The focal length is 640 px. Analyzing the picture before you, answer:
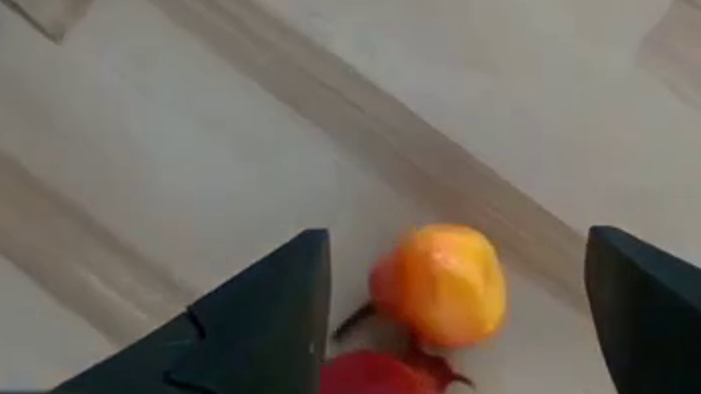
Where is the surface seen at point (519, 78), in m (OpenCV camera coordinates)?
(0.045, -0.031, 0.165)

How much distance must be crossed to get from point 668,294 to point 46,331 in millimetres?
167

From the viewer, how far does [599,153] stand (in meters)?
0.163

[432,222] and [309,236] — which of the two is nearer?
[309,236]

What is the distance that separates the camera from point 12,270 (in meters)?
0.189

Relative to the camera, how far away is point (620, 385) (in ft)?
0.309

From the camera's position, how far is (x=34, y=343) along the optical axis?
189 millimetres

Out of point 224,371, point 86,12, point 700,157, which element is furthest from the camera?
point 86,12

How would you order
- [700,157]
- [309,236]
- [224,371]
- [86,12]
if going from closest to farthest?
[224,371], [309,236], [700,157], [86,12]

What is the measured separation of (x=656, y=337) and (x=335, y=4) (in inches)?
4.82

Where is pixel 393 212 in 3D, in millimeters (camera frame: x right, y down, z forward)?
(12, 4, 172)

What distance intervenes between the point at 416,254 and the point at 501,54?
59 millimetres

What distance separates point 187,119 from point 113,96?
0.87 inches

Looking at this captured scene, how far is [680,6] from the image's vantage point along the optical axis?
0.518 feet

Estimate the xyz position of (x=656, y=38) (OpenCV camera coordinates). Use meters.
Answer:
(0.080, -0.041, 0.159)

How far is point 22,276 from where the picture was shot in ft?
0.620

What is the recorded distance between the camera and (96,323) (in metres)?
0.186

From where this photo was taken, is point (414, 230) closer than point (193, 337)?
No

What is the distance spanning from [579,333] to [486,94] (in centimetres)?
6.7

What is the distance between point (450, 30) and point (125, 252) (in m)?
0.107

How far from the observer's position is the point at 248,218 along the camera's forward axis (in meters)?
0.178

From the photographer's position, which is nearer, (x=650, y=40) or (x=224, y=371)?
(x=224, y=371)

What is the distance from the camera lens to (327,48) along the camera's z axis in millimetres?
173
